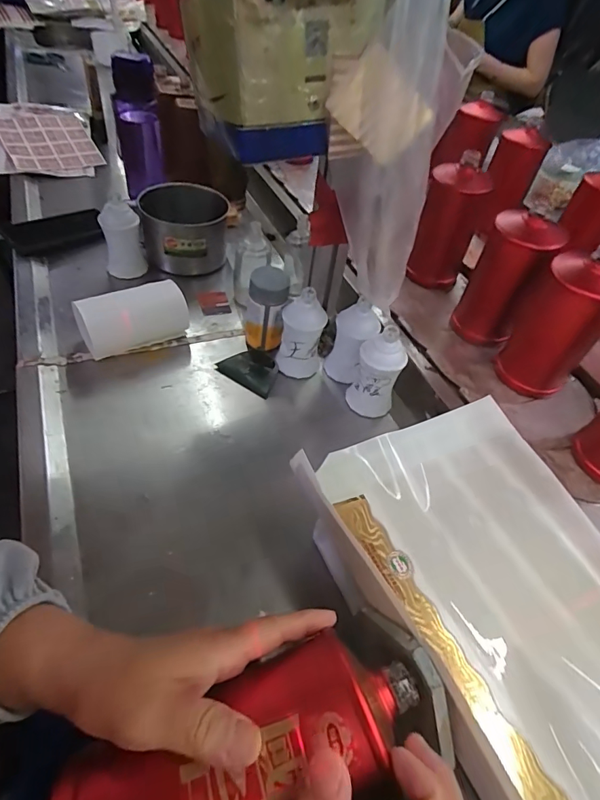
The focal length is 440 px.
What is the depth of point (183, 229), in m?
0.670
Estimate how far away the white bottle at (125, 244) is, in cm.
66.0
